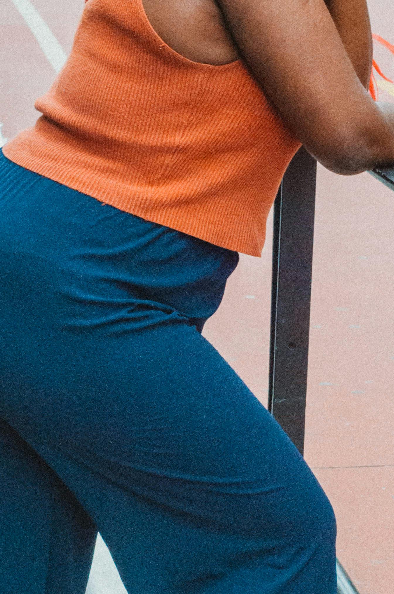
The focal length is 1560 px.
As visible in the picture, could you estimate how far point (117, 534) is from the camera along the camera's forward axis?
2136mm

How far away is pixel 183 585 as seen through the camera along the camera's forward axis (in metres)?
2.12

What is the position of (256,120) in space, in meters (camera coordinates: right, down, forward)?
(0.08, -0.23, 2.00)

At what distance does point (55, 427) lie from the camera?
6.67ft

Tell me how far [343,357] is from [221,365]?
273 cm

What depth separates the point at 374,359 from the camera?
504cm

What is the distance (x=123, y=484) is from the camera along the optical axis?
2075 millimetres

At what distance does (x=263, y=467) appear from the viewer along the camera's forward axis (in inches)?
80.8

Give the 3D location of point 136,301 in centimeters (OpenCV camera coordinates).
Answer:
(-8, 1, 200)

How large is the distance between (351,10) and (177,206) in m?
0.42

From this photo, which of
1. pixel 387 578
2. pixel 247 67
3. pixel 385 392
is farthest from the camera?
pixel 385 392

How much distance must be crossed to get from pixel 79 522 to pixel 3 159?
0.55 meters

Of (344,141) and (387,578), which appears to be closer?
(344,141)

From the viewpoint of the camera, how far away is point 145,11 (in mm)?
1925

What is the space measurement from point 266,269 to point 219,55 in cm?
184

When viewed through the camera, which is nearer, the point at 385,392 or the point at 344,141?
the point at 344,141

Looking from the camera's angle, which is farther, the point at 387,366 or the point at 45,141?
the point at 387,366

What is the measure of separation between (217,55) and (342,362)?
114 inches

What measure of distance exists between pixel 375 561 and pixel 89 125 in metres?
1.99

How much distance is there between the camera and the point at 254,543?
2.08 m

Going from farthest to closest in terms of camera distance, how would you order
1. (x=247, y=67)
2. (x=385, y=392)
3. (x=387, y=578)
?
(x=385, y=392), (x=387, y=578), (x=247, y=67)

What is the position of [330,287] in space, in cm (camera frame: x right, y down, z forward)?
(34, -3, 401)

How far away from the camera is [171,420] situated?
200 centimetres
